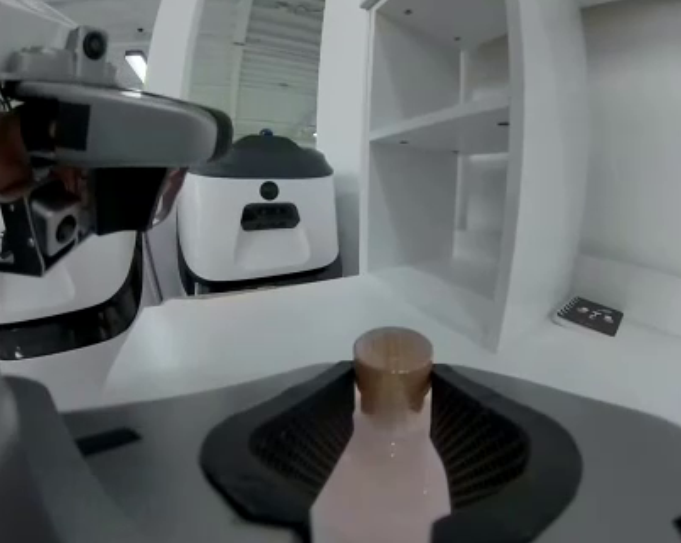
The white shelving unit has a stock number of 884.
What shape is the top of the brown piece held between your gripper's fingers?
Round
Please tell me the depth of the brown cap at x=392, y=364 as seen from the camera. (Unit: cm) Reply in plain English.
That's 9.3 cm.
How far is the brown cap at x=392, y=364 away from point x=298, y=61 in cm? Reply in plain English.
About 366.8 cm.
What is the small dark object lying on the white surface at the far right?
A small spiral-bound notebook
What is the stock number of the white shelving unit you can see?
The white shelving unit's stock number is 884.
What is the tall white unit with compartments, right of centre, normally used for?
It is normally used for storing or displaying things.
